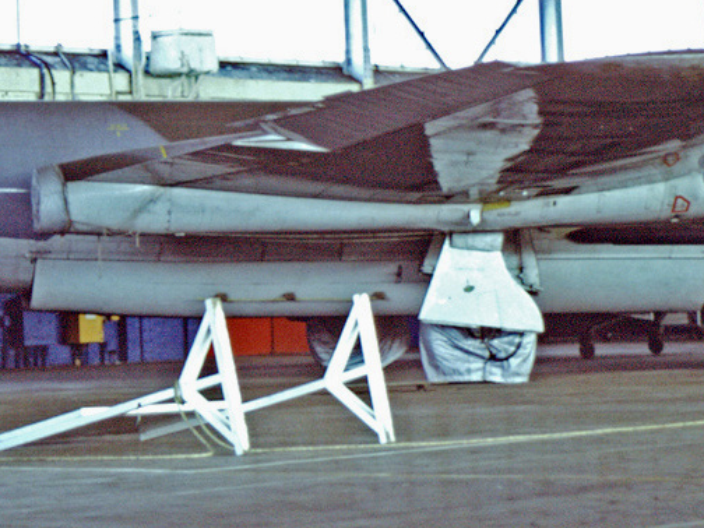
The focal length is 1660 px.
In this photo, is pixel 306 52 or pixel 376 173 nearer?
pixel 376 173

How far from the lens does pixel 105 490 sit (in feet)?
31.4

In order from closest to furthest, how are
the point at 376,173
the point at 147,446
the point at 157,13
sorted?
the point at 147,446
the point at 376,173
the point at 157,13

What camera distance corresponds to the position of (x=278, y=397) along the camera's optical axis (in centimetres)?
1186

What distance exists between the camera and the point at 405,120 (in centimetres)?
1296

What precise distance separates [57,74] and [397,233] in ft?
37.7

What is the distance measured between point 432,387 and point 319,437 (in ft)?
19.0

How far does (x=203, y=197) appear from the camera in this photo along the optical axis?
52.0ft

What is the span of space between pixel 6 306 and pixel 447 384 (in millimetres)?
10032

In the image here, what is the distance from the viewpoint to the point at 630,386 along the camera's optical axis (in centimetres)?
1787

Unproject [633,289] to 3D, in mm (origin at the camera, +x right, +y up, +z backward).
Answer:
(3080, -276, -18513)

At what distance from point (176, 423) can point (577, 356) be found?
1385cm

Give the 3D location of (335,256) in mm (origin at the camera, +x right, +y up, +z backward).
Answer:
(-171, 82, -17083)

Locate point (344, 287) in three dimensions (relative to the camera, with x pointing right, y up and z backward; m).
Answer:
(-0.09, -0.23, -17.12)

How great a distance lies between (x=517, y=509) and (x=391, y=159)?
7.08 metres

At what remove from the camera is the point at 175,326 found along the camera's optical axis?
2827 cm

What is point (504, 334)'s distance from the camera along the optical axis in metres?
18.0

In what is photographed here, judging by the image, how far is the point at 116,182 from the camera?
1574cm

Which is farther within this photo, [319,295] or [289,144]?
[319,295]

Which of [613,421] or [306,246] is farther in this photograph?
[306,246]

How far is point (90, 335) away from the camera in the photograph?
26222 millimetres

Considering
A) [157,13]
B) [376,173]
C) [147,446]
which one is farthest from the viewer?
[157,13]

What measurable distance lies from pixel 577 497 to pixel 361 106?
536 centimetres
